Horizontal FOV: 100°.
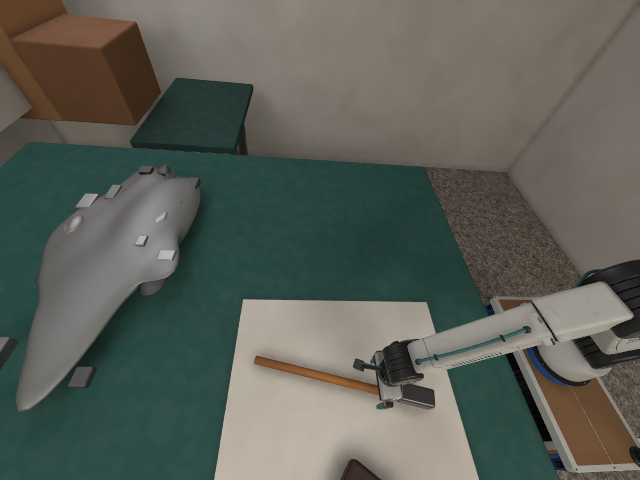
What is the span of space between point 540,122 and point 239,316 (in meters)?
3.258

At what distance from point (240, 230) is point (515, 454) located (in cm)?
120.4

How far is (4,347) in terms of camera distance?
0.725 meters

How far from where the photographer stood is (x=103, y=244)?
0.960 meters

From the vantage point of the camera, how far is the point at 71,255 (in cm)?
93.1

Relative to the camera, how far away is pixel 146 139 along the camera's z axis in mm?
1579

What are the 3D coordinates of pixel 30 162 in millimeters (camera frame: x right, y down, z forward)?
(-1430, -383, 1327)

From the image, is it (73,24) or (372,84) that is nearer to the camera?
(73,24)

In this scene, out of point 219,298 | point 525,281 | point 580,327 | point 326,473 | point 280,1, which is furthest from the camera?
point 525,281

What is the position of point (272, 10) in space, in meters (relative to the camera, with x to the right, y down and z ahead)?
(-0.334, -1.614, 1.888)

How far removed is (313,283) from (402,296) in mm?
355

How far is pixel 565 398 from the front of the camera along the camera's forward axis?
0.835m

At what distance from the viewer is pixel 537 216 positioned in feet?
8.656

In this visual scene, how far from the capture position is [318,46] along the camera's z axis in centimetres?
206.4

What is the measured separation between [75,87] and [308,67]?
1536mm

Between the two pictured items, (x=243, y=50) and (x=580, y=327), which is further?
(x=243, y=50)

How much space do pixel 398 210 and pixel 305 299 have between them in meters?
0.685

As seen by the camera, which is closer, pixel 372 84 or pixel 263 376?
pixel 263 376

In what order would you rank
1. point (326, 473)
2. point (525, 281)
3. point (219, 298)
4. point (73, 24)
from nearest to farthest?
1. point (326, 473)
2. point (219, 298)
3. point (73, 24)
4. point (525, 281)

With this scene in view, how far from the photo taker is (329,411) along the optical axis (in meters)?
0.788

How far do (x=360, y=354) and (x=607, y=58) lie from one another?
301.1cm

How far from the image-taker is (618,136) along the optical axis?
1.999m

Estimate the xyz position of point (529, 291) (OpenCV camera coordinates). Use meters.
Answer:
(1.622, 0.399, 2.078)
